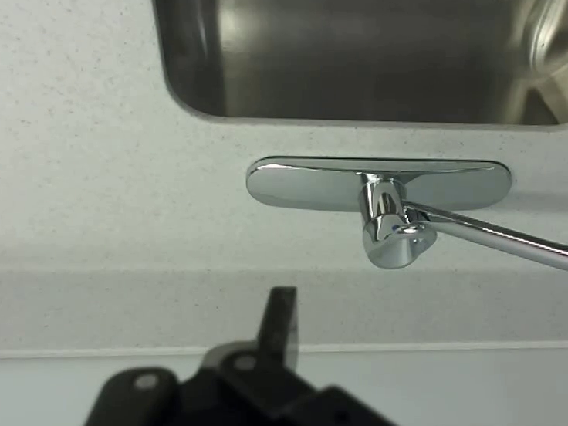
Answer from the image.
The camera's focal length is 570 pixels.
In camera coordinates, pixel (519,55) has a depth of 589 millimeters.
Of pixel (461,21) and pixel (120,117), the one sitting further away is pixel (461,21).
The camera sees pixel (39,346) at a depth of 586 millimeters.
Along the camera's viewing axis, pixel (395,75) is 612 millimeters out.
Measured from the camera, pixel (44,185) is 549 millimeters away.
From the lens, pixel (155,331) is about 590 millimeters away.
